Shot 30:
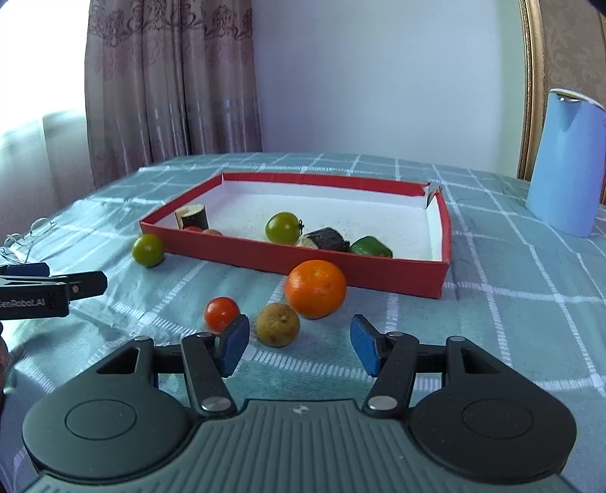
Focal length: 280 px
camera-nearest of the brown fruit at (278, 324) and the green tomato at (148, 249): the brown fruit
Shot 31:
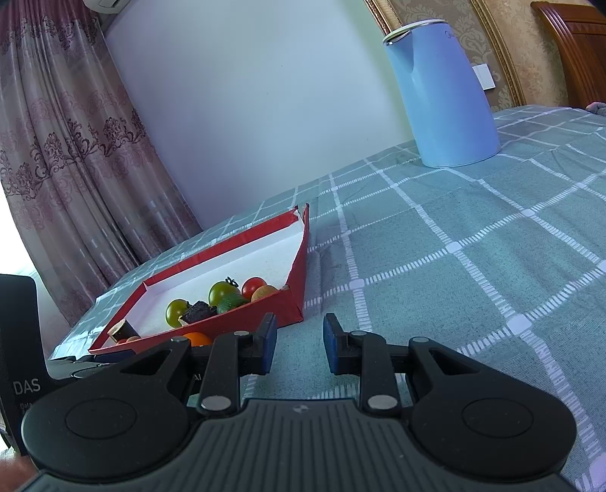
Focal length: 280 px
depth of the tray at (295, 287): 9.4 inches
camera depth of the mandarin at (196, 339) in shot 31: 8.8 inches
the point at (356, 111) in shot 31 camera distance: 38.7 inches
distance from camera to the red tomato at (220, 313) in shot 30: 7.3 inches
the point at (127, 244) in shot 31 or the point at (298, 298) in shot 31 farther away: the point at (127, 244) in shot 31
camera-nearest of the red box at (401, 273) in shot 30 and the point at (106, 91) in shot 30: the red box at (401, 273) in shot 30
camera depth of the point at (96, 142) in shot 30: 28.8 inches
